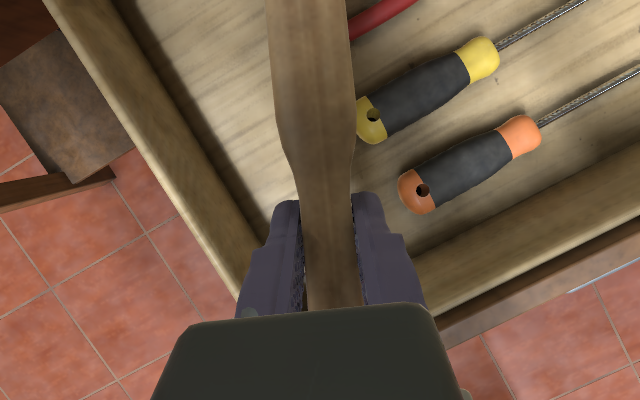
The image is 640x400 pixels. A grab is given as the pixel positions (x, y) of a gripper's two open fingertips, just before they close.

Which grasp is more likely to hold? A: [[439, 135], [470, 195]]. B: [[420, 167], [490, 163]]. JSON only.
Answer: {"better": "A", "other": "too_narrow"}

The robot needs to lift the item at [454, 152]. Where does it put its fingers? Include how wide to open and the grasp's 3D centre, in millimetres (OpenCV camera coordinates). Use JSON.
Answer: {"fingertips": [[445, 129], [478, 193]], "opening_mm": 53, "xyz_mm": [102, -28, 292]}

